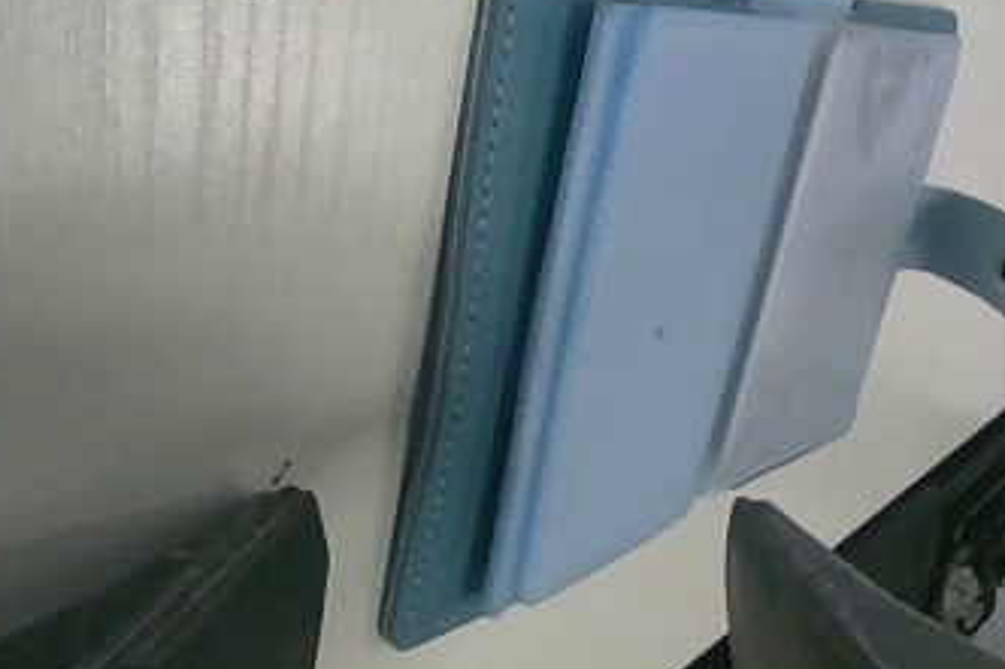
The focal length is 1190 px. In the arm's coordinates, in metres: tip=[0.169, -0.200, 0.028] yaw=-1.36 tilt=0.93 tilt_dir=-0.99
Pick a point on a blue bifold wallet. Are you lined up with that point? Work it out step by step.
Blue bifold wallet: at (694, 204)
Going straight down, the gripper lands at: (384, 436)
Error right in the picture ~ 0.060 m
Error up in the picture ~ 0.016 m
Picture right, in the arm's axes = (cos(yaw), sin(yaw)) = (cos(-1.36), sin(-1.36)) = (0.209, -0.978)
Picture up, in the arm's axes = (-sin(yaw), cos(yaw)) = (0.978, 0.209)
Move = error right * picture right + error up * picture up = 0.060 * (0.209, -0.978) + 0.016 * (0.978, 0.209) = (0.028, -0.055) m
New position = tip + move = (0.169, -0.200) + (0.028, -0.055) = (0.197, -0.255) m
Length of the move = sqrt(0.028**2 + (-0.055)**2) = 0.062 m
Lined up (within 0.02 m)? 0.062 >= 0.02, so no
